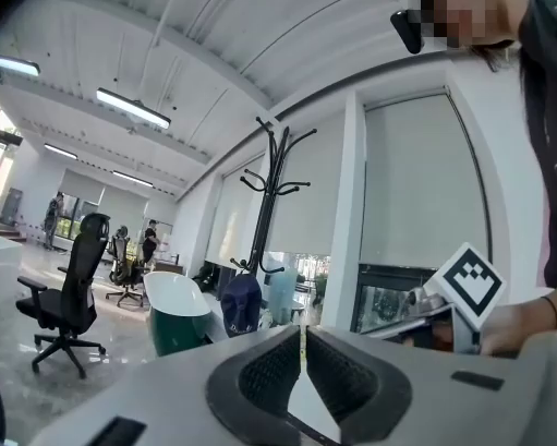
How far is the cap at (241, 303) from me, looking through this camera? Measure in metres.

approximately 0.479 m

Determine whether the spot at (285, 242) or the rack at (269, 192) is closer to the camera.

the rack at (269, 192)

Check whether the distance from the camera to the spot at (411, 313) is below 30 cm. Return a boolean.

true

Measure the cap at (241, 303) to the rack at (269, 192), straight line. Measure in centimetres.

approximately 45.5 cm

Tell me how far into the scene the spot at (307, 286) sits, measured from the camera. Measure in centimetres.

approximately 142.5 cm

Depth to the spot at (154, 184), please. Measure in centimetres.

approximately 447.7 cm

